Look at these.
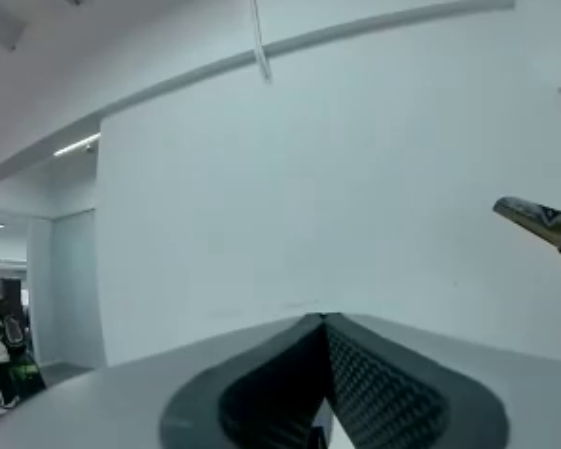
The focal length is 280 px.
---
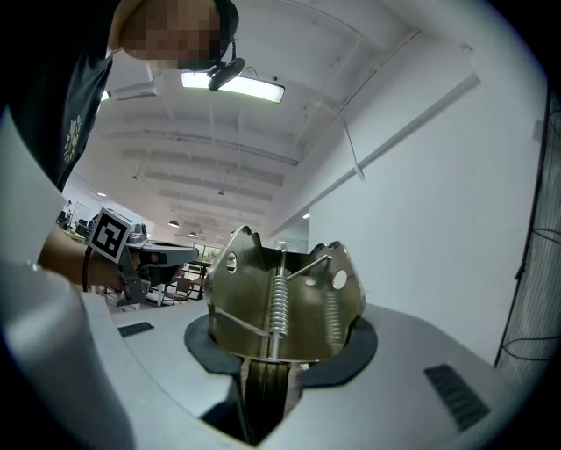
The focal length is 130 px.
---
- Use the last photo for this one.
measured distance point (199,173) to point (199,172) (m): 0.06
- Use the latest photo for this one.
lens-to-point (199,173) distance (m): 4.00
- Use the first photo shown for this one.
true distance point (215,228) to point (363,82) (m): 0.88
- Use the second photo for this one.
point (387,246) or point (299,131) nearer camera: point (387,246)
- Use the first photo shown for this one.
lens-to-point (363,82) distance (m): 1.07
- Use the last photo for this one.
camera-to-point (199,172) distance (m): 3.95
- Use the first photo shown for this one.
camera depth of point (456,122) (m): 0.94
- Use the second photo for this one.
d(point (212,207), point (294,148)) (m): 4.49
